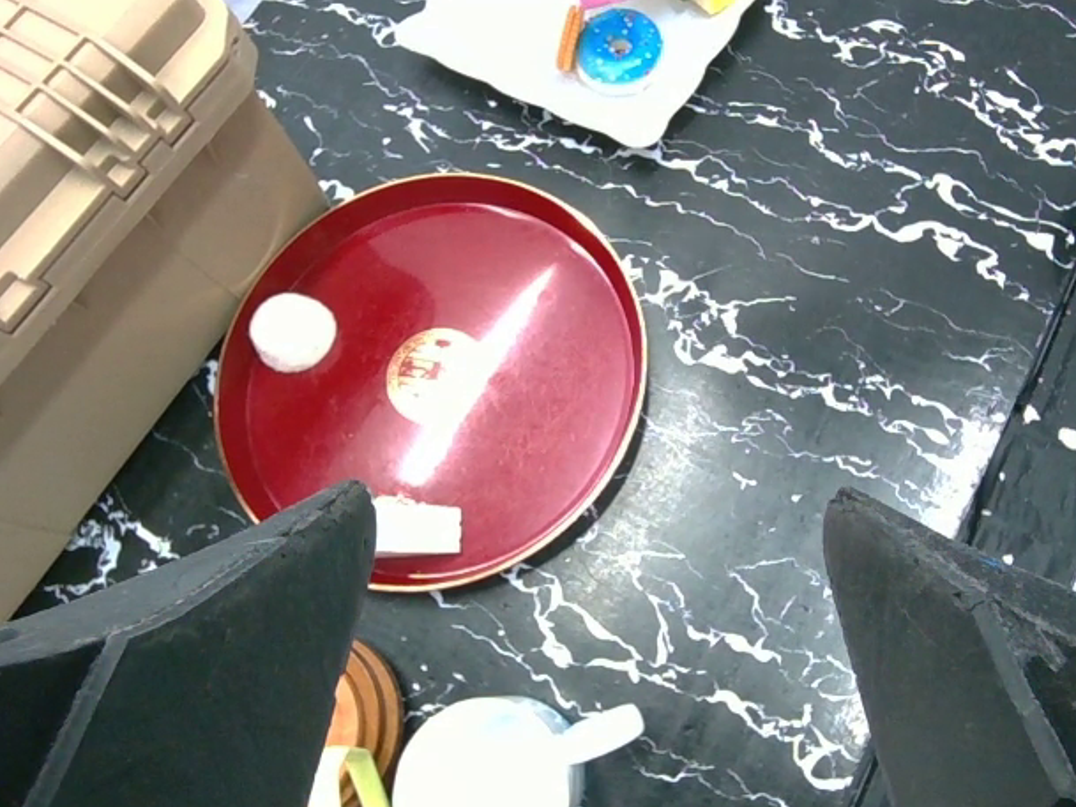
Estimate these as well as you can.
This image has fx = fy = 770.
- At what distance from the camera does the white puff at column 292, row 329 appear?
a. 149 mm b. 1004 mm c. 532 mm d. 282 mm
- c
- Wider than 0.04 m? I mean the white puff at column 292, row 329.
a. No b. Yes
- b
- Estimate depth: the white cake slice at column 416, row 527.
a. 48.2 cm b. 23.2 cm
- a
